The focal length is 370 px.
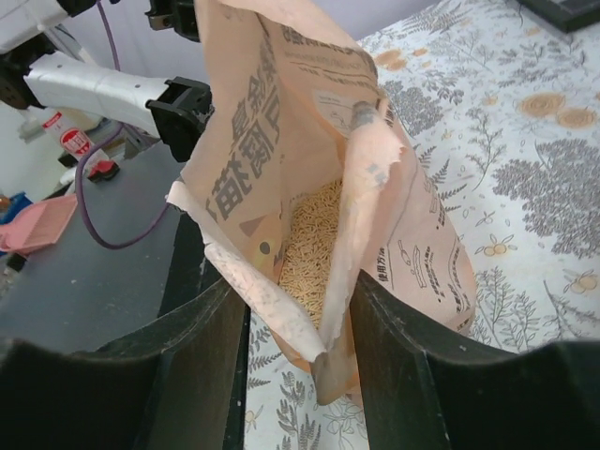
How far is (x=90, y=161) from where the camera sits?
2.705 ft

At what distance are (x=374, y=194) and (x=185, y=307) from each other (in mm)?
73

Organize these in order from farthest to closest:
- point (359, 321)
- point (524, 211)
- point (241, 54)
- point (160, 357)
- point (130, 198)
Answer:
point (130, 198) → point (524, 211) → point (241, 54) → point (359, 321) → point (160, 357)

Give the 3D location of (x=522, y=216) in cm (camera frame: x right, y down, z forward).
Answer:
(18.5, -1.1, 30.4)

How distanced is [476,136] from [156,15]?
1.059 ft

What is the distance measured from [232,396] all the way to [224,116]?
0.249 metres

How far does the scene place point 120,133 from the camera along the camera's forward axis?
930 millimetres

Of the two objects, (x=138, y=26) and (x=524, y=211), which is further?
(x=138, y=26)

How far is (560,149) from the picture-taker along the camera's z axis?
0.330 metres

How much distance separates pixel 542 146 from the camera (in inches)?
13.41

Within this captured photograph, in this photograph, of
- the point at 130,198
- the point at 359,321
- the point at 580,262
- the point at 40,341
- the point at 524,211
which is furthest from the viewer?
the point at 130,198

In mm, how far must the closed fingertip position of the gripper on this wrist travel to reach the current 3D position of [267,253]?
86

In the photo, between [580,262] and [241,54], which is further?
[580,262]

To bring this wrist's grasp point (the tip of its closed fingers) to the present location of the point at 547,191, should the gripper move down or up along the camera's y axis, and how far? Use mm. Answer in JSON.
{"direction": "up", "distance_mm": 51}

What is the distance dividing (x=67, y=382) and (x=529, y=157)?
39.1 centimetres

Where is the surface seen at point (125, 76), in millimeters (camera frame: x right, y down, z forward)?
(-229, -200, 478)

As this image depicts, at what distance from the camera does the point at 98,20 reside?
0.660 meters

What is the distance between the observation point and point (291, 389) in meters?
0.294

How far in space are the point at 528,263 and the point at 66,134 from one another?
2.840 ft

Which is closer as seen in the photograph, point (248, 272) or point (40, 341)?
point (248, 272)

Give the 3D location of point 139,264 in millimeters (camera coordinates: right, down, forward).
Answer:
(-225, 50, 512)

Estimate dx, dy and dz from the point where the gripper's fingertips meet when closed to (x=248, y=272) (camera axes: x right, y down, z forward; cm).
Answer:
(-1.6, -0.4, -2.4)

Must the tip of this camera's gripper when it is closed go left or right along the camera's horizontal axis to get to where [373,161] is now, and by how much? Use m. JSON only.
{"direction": "right", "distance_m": 0.029}

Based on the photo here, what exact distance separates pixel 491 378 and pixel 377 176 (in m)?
0.096

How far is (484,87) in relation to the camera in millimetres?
432

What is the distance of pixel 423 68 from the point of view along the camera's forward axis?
51.7 cm

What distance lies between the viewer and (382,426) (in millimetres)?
89
